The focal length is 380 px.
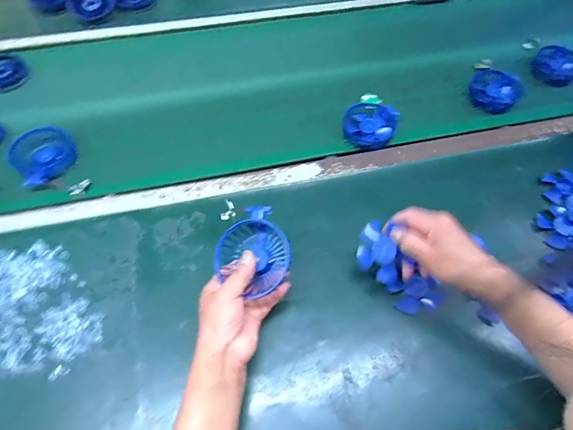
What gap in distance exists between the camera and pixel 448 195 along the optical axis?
22.06 inches

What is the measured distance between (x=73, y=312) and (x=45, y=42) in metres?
0.56

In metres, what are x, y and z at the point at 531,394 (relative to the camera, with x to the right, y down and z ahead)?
(0.278, 0.203, 0.417)

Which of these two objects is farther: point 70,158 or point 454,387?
point 70,158

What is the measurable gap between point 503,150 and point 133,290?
1.933 ft

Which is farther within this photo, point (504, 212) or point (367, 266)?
point (504, 212)

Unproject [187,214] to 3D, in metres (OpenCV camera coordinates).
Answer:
(-0.144, 0.000, 0.560)

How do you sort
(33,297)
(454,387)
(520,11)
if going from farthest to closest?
(520,11) > (33,297) > (454,387)

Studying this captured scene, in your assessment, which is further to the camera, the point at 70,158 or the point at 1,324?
the point at 70,158

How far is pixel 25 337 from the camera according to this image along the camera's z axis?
0.47 m

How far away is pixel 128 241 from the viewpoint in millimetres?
529

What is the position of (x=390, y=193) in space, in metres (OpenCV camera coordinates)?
(0.156, -0.032, 0.557)

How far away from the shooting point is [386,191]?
0.56 m

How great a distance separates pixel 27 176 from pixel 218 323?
410 millimetres

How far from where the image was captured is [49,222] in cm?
54.7

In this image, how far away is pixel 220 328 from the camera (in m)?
0.39

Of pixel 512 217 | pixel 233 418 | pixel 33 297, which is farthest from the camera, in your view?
pixel 512 217

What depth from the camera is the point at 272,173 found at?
59.7 centimetres

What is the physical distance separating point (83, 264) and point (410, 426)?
0.45 m

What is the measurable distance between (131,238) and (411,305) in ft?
1.27

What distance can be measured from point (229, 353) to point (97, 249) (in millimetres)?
256

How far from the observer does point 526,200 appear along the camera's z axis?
57.0cm
